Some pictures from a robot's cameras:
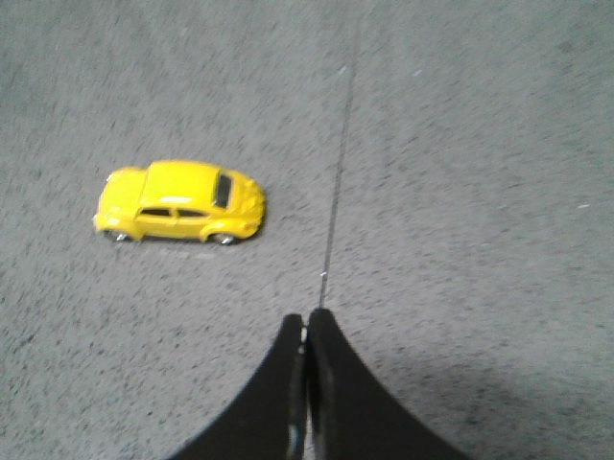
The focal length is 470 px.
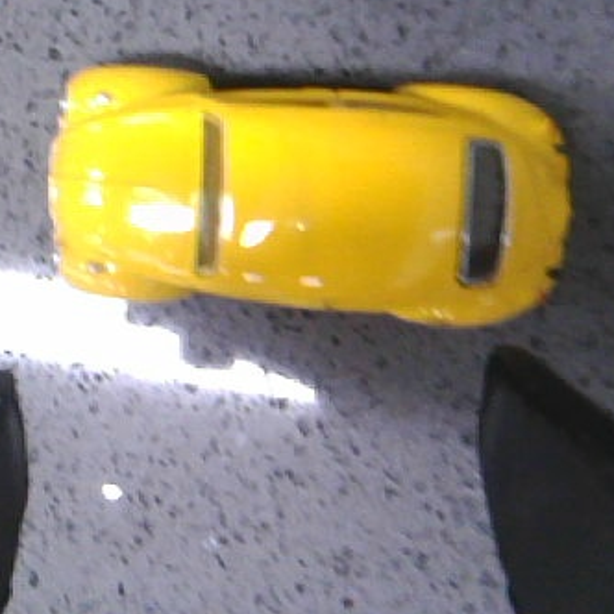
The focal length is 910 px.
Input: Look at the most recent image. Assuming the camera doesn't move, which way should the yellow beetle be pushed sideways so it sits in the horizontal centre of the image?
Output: left
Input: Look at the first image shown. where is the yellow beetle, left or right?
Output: left
